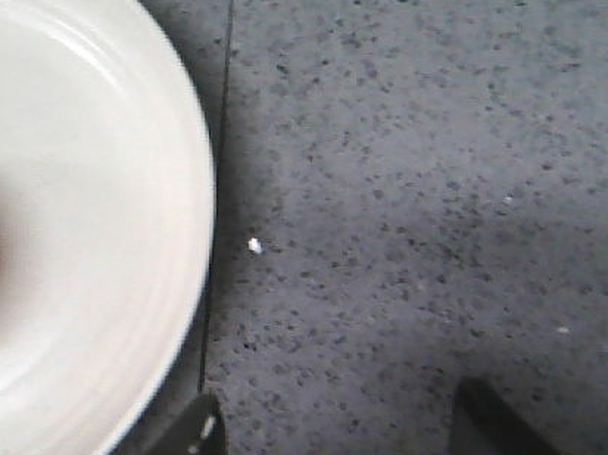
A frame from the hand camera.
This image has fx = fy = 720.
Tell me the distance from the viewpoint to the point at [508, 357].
Approximately 8.8 inches.
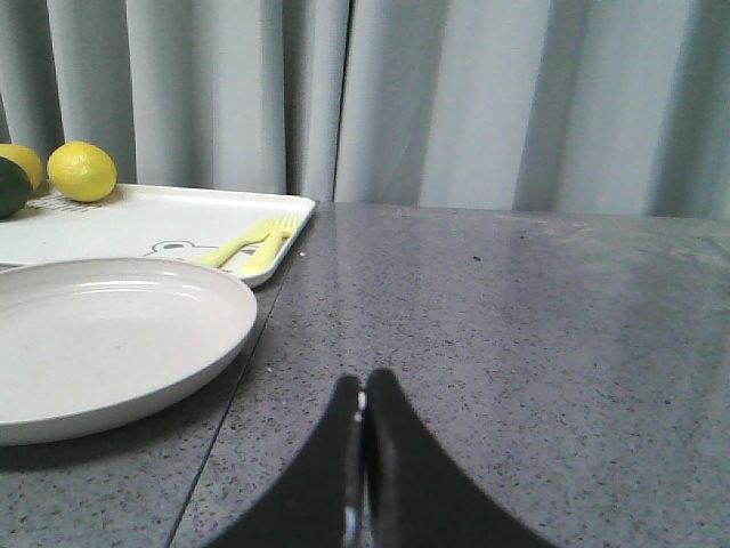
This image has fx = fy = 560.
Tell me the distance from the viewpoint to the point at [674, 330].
Approximately 16.0 inches.
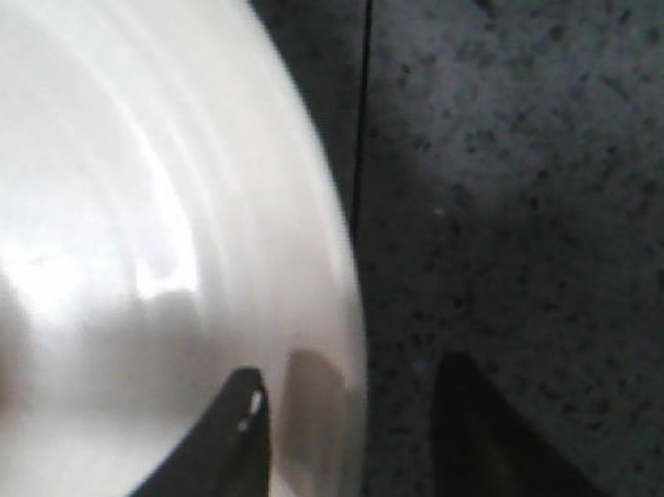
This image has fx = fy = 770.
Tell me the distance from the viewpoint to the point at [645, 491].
Approximately 5.5 inches.
